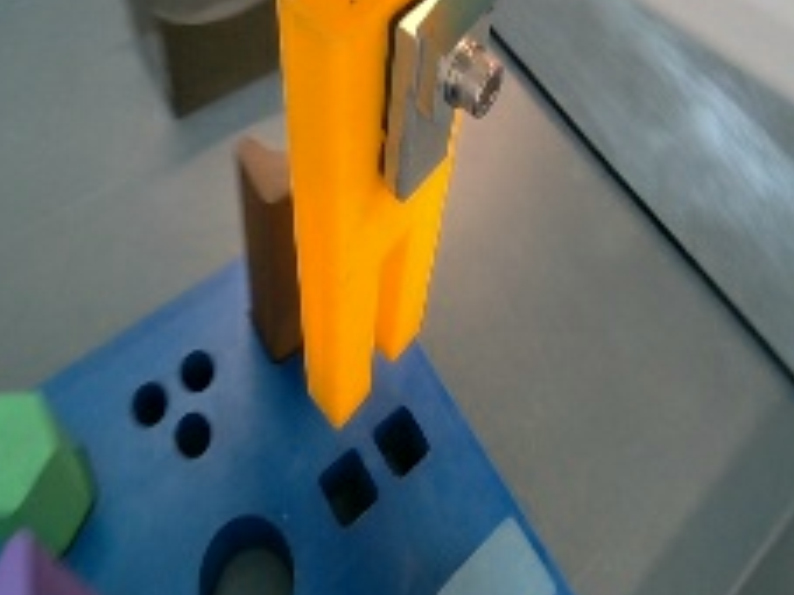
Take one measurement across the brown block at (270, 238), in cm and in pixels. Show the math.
Actual span ≈ 10.2 cm
Edges: (261, 143), (282, 359)
Span in the image = √((282 - 261)² + (359 - 143)²) = 217 px
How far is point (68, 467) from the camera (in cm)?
23.0
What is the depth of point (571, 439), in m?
0.34
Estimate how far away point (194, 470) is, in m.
0.27
